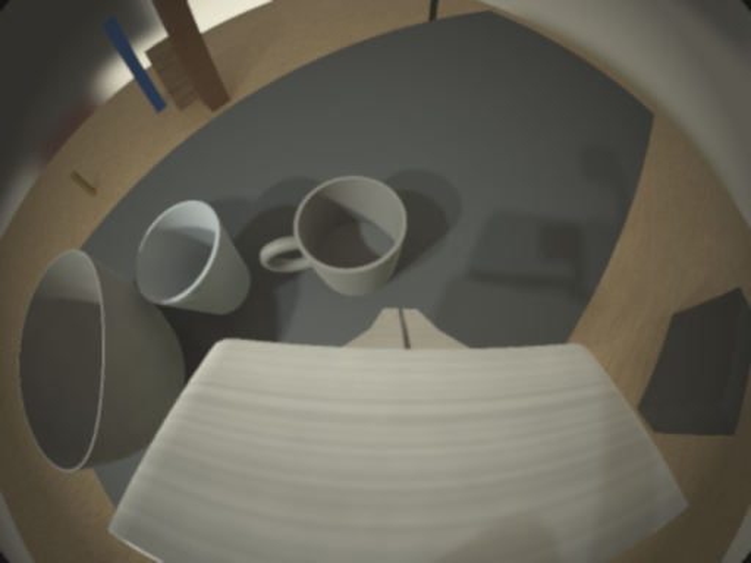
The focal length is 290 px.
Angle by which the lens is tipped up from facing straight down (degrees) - 19 deg
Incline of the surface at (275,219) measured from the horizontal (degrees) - 0 deg
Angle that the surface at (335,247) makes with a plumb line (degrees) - 90 deg
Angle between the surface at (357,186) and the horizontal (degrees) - 87 deg
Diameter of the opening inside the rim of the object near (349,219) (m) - 0.071 m
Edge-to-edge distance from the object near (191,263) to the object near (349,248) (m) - 0.021 m
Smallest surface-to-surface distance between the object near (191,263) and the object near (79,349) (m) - 0.010 m
